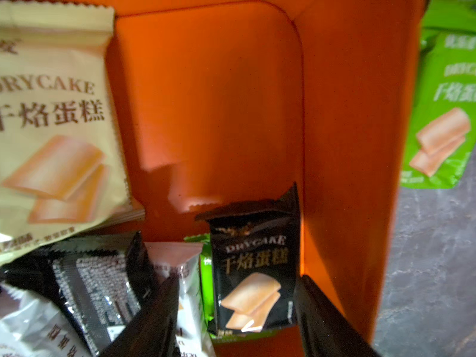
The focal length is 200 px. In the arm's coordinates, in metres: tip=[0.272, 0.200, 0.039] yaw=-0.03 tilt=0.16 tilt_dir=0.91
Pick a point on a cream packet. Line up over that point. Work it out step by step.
Cream packet: at (37, 123)
Spot straight below the gripper: (236, 287)
Offset right in the image ≈ -0.068 m
Offset up in the image ≈ 0.071 m
Image right, in the arm's axes = (cos(yaw), sin(yaw)) = (cos(-0.03), sin(-0.03)) = (1.000, -0.030)
Image up, in the arm's axes = (-sin(yaw), cos(yaw)) = (0.030, 1.000)
Move = offset right × image right + offset up × image up = -0.068 × (1.000, -0.030) + 0.071 × (0.030, 1.000) = (-0.066, 0.073) m
Target = tip + move = (0.272, 0.200) + (-0.066, 0.073) = (0.206, 0.273) m
Distance to move = √((-0.066)² + 0.073²) = 0.098 m
Lined up before the move (within 0.02 m)? 0.098 ≥ 0.02, so no
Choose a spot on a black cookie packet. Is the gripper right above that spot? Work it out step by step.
Black cookie packet: at (253, 263)
Spot straight below the gripper: (236, 287)
Offset right in the image ≈ 0.008 m
Offset up in the image ≈ 0.011 m
Image right, in the arm's axes = (cos(yaw), sin(yaw)) = (cos(-0.03), sin(-0.03)) = (1.000, -0.030)
Image up, in the arm's axes = (-sin(yaw), cos(yaw)) = (0.030, 1.000)
Move = offset right × image right + offset up × image up = 0.008 × (1.000, -0.030) + 0.011 × (0.030, 1.000) = (0.008, 0.011) m
Target = tip + move = (0.272, 0.200) + (0.008, 0.011) = (0.280, 0.211) m
Distance to move = √(0.008² + 0.011²) = 0.014 m
Lined up (within 0.02 m)? 0.014 < 0.02, so yes
